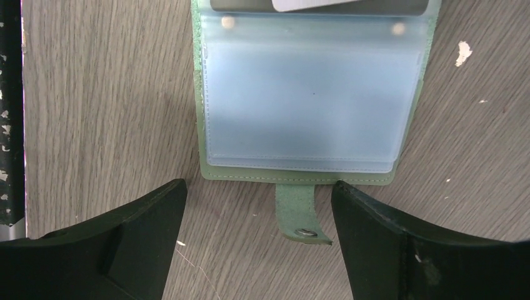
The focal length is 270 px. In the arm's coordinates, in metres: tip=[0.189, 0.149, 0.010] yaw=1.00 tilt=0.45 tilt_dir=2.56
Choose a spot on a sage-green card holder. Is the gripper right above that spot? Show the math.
Sage-green card holder: pixel (308, 76)
Going straight down, the gripper lands at: (256, 184)
Error right in the picture ≈ 0.024 m
Error up in the picture ≈ 0.059 m
Picture right, in the arm's axes = (cos(yaw), sin(yaw)) = (cos(1.00), sin(1.00)) = (0.540, 0.841)
Picture up, in the arm's axes = (-sin(yaw), cos(yaw)) = (-0.841, 0.540)
Move = error right × picture right + error up × picture up = 0.024 × (0.540, 0.841) + 0.059 × (-0.841, 0.540) = (-0.037, 0.052) m
Target = tip + move = (0.189, 0.149) + (-0.037, 0.052) = (0.152, 0.201) m
Length of the move = √((-0.037)² + 0.052²) = 0.064 m
Lined up (within 0.02 m)? 0.064 ≥ 0.02, so no
